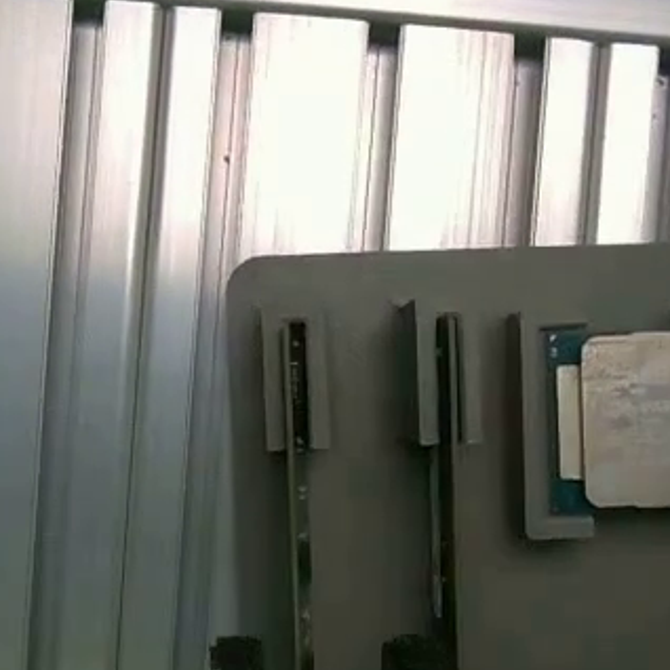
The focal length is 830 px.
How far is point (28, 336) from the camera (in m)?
0.223
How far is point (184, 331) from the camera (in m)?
0.224
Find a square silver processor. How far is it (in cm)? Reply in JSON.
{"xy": [664, 418], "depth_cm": 20.5}
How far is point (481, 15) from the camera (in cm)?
22.4
